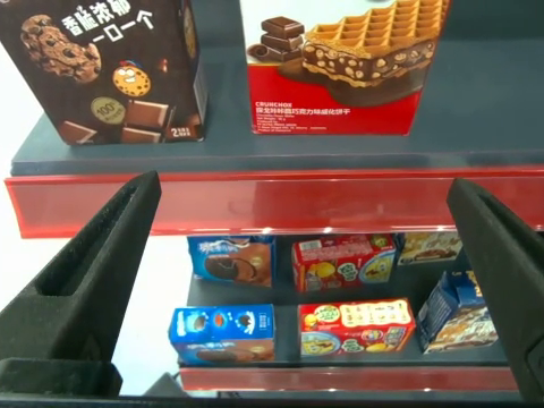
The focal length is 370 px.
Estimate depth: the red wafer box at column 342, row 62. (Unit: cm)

About 18.1 cm

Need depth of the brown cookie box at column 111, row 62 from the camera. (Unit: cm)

About 17.9 cm

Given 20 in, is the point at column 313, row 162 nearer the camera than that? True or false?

True

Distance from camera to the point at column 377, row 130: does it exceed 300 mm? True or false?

False

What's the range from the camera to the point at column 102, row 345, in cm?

About 8.6 cm

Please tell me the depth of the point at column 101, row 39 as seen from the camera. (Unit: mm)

About 170 mm

